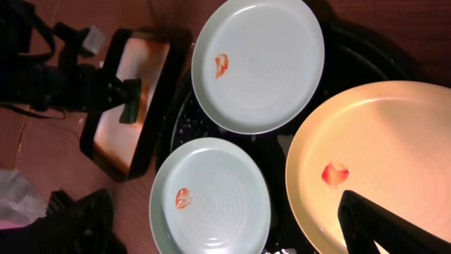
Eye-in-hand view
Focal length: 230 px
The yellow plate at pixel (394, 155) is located 20 centimetres from the end effector's fingertips.
